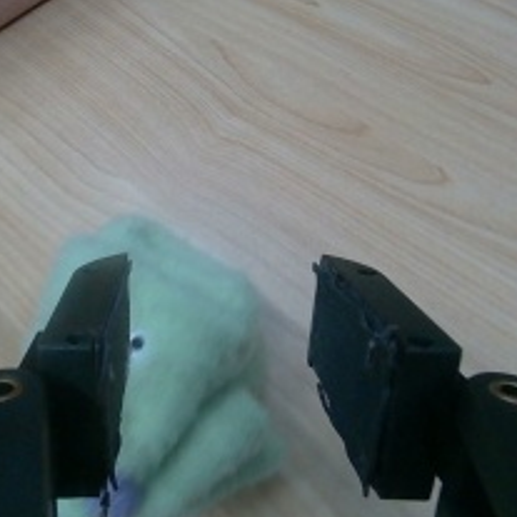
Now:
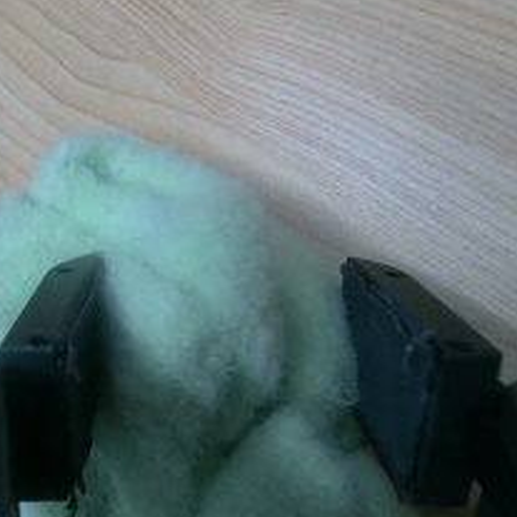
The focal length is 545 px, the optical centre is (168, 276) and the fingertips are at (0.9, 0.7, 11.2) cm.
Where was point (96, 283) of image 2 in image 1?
[122, 284]
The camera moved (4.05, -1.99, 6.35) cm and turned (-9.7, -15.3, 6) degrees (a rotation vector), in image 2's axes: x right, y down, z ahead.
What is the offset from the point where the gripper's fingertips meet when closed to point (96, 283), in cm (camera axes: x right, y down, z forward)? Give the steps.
Match in image 1: (122, 284)
Lens distortion: small
Corrected for the turn = (122, 284) rotated by (9.7, 15.3, -6) degrees = (265, 187)
Shift in x = 265 − 96 = 169 px
Pixels from centre = 265 − 168 = 97 px
Depth = (focal length × move right − pixels from centre × move ahead) ÷ shift = (545 × 4.05 − 97 × 6.35) ÷ 169 = (2207.25 − 615.95) ÷ 169 = 1591.3 ÷ 169 = 9.4 cm
Right of the camera = (x − centre x) × depth ÷ focal length = (96 − 168) × 9.4 ÷ 545 = -1.2 cm
Down from the camera = (y − centre y) × depth ÷ focal length = (283 − 276) × 9.4 ÷ 545 = 0.1 cm
Offset = (right, down, depth) − fingertips = (-1.2, 0.1, 9.4) − (0.9, 0.7, 11.2) = (-2.1, -0.6, -1.8) cm
Between the fingers? maybe
